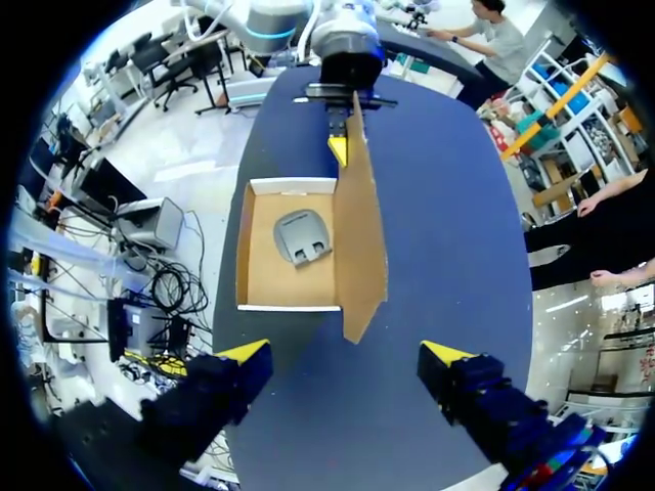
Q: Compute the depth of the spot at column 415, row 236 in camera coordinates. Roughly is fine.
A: 368 mm
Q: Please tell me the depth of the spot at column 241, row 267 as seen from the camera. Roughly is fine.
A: 291 mm
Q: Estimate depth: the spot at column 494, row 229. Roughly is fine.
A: 408 mm
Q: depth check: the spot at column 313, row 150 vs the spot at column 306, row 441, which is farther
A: the spot at column 313, row 150
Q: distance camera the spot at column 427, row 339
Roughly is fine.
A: 329 mm
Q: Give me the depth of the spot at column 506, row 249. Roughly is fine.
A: 403 mm
